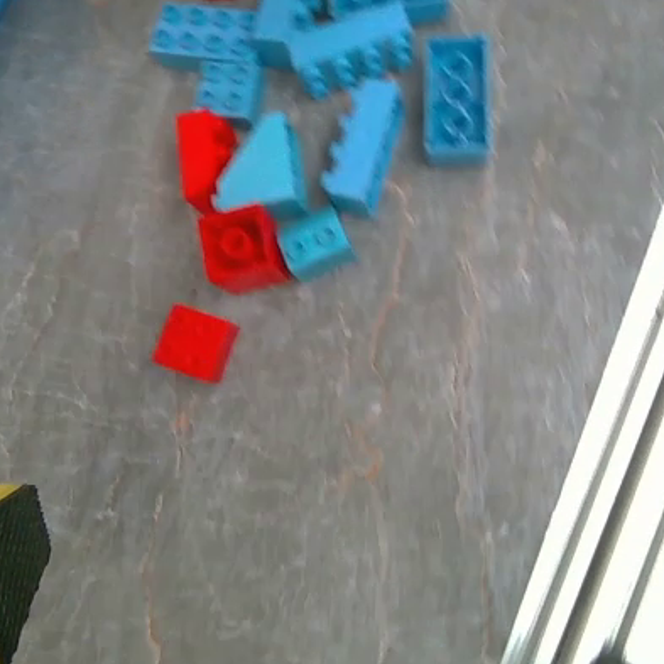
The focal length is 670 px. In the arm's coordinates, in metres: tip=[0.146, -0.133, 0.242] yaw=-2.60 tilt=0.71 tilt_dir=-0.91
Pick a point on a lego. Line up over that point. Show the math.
Lego: at (370, 125)
Going straight down, the gripper lands at: (425, 464)
Error right in the image ~ -0.020 m
Error up in the image ~ 0.163 m
Image right, in the arm's axes = (cos(yaw), sin(yaw)) = (cos(-2.60), sin(-2.60)) = (-0.857, -0.516)
Image up, in the arm's axes = (-sin(yaw), cos(yaw)) = (0.516, -0.857)
Move = error right * image right + error up * image up = -0.020 * (-0.857, -0.516) + 0.163 * (0.516, -0.857) = (0.101, -0.129) m
New position = tip + move = (0.146, -0.133) + (0.101, -0.129) = (0.247, -0.262) m
Distance to move = sqrt(0.101**2 + (-0.129)**2) = 0.164 m
Lined up already (within 0.02 m)? 0.164 >= 0.02, so no
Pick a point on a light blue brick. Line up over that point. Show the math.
Light blue brick: at (457, 61)
Going straight down, the gripper lands at: (425, 464)
Error right in the image ~ 0.025 m
Error up in the image ~ 0.200 m
Image right, in the arm's axes = (cos(yaw), sin(yaw)) = (cos(-2.60), sin(-2.60)) = (-0.857, -0.516)
Image up, in the arm's axes = (-sin(yaw), cos(yaw)) = (0.516, -0.857)
Move = error right * image right + error up * image up = 0.025 * (-0.857, -0.516) + 0.200 * (0.516, -0.857) = (0.082, -0.184) m
New position = tip + move = (0.146, -0.133) + (0.082, -0.184) = (0.228, -0.317) m
Distance to move = sqrt(0.082**2 + (-0.184)**2) = 0.201 m
Lined up already (within 0.02 m)? 0.201 >= 0.02, so no
